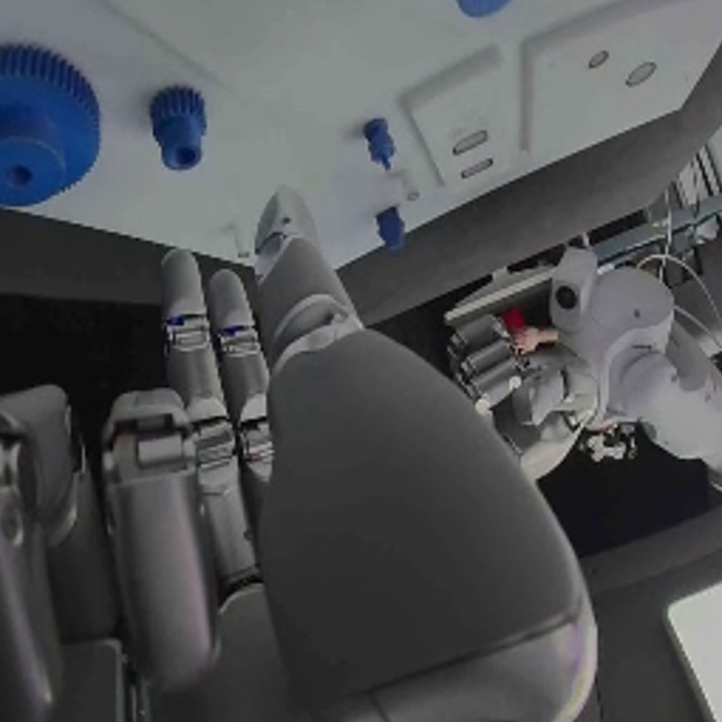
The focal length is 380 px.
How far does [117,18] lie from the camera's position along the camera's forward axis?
0.082 m

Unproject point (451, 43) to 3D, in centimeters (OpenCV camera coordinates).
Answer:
(4.1, -11.1, 14.3)

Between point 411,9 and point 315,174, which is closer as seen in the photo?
point 411,9

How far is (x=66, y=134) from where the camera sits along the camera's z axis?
9.7 cm

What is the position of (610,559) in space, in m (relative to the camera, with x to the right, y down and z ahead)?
(2.044, 1.284, 2.586)

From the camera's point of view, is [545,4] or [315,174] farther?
[315,174]

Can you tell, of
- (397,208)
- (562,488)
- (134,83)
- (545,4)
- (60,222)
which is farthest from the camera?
(562,488)

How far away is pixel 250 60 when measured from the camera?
110 millimetres

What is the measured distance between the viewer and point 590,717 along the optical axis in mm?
1378

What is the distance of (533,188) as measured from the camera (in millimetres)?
345

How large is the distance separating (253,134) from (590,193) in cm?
42.5

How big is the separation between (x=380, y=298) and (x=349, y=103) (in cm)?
42.5

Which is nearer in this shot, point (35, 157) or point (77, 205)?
point (35, 157)

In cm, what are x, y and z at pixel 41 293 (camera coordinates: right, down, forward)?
(-21.4, -3.6, 19.8)

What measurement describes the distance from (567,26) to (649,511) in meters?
3.470

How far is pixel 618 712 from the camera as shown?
1319mm

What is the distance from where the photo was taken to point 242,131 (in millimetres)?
154

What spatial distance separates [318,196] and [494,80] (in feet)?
0.396

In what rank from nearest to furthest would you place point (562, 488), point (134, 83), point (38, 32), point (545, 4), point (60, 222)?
point (38, 32), point (134, 83), point (545, 4), point (60, 222), point (562, 488)

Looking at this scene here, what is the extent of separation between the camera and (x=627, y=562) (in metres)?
2.432

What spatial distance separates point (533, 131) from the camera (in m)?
0.221

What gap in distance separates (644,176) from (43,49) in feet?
1.903

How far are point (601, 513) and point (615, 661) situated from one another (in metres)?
1.245
